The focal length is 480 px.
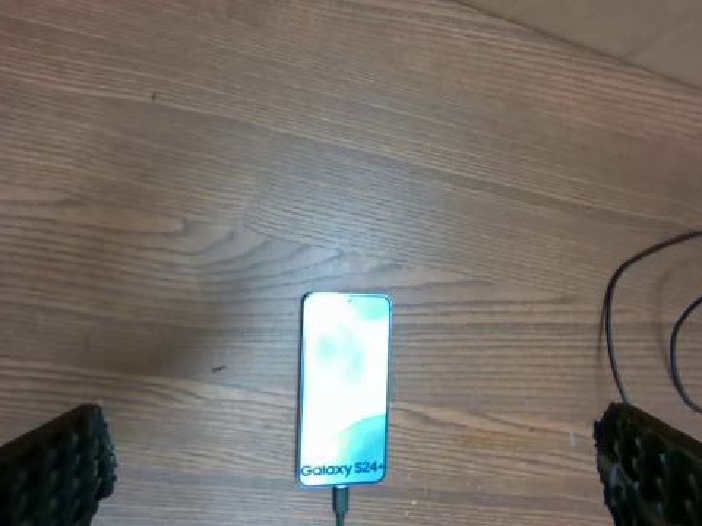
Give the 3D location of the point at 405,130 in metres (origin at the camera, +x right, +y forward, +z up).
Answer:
(0.049, 0.426, 0.118)

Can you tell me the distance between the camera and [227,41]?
0.384m

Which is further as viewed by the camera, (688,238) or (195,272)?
(688,238)

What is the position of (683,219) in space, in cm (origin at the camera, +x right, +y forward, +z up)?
(35.7, 51.5, 4.6)

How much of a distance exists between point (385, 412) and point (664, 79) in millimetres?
462

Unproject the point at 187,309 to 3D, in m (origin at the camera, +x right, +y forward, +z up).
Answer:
(-0.127, 0.366, -0.036)

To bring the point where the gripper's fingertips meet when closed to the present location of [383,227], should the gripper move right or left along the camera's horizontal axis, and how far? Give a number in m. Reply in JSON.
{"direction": "right", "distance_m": 0.032}

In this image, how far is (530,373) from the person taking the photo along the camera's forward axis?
0.452 m

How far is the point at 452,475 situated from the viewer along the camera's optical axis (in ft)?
1.396

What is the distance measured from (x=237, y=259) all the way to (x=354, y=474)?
0.200 m

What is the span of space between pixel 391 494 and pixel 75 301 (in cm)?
30.0

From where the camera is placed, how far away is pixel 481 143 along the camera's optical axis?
0.448 metres

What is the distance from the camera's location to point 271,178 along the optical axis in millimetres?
389

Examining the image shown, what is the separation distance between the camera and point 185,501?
360 mm

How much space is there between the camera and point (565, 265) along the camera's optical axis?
46.9cm

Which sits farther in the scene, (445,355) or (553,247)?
(553,247)

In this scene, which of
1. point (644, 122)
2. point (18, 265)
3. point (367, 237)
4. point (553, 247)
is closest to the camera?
point (18, 265)

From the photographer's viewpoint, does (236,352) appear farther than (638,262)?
No

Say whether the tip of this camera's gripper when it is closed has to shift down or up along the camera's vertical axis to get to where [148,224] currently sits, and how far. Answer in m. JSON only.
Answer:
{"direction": "up", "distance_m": 0.064}

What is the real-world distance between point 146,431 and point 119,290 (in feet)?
0.359

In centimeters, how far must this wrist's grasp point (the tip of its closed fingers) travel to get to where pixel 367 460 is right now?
32.6

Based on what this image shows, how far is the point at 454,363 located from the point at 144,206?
0.293m

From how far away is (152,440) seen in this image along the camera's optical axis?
35.5cm

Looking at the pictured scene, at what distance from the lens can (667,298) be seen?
504 millimetres

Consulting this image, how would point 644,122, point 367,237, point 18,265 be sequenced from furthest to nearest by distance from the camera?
point 644,122, point 367,237, point 18,265

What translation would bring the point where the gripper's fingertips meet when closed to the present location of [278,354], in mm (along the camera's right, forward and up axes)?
(-56, 290, -40)

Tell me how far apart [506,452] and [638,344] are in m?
0.183
